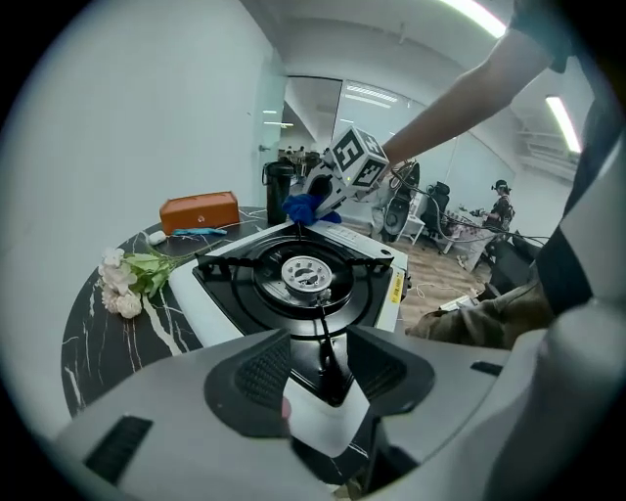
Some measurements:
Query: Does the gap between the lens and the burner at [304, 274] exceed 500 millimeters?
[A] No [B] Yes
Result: A
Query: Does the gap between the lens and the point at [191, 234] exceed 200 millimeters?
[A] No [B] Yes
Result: B
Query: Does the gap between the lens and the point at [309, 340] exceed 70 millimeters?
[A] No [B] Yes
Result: B
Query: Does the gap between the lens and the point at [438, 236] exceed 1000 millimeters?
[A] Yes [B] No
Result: A
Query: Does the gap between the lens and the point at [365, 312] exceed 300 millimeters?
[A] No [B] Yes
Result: A
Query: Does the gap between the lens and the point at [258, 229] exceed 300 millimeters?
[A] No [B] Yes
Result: B
